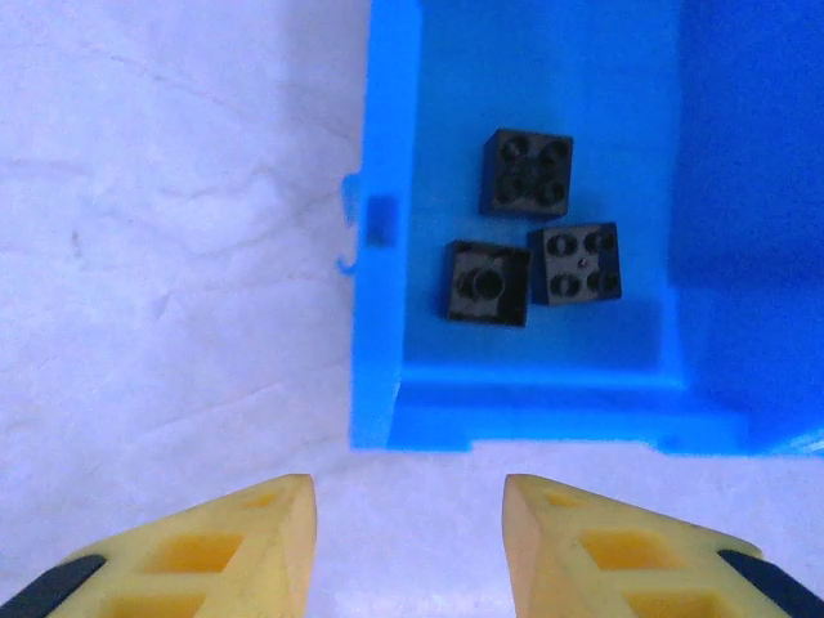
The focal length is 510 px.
Tell me: right or left, which direction moves the gripper toward the blue tray seen at (688,102)?
=> right
How do I get the small black lego seen at (580,267) to the location of the blue tray seen at (688,102)? Answer in camera directions: left/right, up/down, forward/back.
=> right: 5.4 cm, up: 7.4 cm, forward: 1.6 cm
If you use the black square lego seen at (491,273) as a reference, is the blue tray seen at (688,102) on the left or the right in the photo?
=> right
Does the black square lego seen at (491,273) need to move down or up in the image so that it reaches the blue tray seen at (688,102)?
=> up
